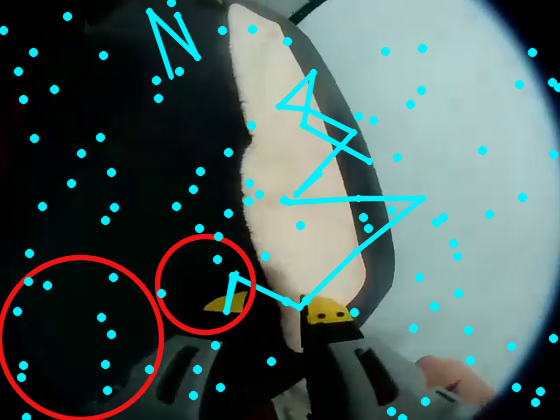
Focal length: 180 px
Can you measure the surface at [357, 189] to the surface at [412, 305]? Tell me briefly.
Approximately 385mm.
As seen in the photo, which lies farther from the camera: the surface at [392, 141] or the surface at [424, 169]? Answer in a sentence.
The surface at [392, 141] is the farther one.
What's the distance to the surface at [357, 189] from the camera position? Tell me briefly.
Around 339mm.
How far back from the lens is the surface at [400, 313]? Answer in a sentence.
I'd estimate 396mm.
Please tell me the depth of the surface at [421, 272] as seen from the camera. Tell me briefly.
Maybe 371mm.
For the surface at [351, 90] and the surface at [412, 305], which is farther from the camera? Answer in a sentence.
The surface at [351, 90] sits farther back.
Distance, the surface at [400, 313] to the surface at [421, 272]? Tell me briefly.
Close to 145mm.
